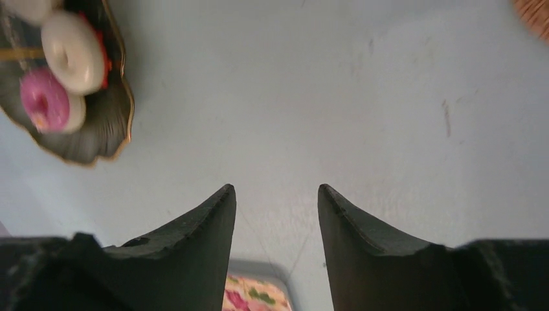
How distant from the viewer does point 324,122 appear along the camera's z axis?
22.0 centimetres

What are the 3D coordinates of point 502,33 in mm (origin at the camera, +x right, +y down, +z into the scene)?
(128, -69, 156)

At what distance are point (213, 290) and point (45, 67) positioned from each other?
12.91 inches

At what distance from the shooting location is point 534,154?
6.85 inches

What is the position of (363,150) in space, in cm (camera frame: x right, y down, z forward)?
(6.7, -0.4, 21.7)

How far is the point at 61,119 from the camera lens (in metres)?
0.29

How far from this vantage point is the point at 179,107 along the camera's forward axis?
0.27 metres

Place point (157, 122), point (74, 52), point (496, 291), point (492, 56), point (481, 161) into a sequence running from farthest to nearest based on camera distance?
1. point (157, 122)
2. point (74, 52)
3. point (481, 161)
4. point (492, 56)
5. point (496, 291)

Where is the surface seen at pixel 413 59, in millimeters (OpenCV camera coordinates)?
(88, -62, 178)

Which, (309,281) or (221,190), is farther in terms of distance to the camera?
(309,281)

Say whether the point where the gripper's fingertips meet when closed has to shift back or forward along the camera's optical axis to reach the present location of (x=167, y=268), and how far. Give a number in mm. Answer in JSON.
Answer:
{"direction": "back", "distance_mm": 90}

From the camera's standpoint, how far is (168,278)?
6.0 cm

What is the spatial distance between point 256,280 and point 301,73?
0.25m

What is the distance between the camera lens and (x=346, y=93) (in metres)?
0.20

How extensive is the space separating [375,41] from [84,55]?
0.790ft

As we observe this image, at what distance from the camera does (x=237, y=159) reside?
27.0 centimetres

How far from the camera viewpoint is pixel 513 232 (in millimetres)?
198

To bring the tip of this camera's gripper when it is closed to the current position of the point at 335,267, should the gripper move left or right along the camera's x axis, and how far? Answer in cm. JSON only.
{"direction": "right", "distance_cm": 2.2}

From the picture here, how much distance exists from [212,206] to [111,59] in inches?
8.35

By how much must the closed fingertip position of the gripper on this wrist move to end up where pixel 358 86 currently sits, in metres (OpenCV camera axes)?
(0.059, -0.067, 0.049)

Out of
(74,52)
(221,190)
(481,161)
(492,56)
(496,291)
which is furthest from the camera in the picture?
(74,52)

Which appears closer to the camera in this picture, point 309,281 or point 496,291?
point 496,291

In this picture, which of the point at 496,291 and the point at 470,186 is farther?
the point at 470,186

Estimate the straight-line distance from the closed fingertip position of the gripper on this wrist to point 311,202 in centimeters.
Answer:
11.6

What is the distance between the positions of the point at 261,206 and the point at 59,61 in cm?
23.1

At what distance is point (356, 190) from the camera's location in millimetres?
234
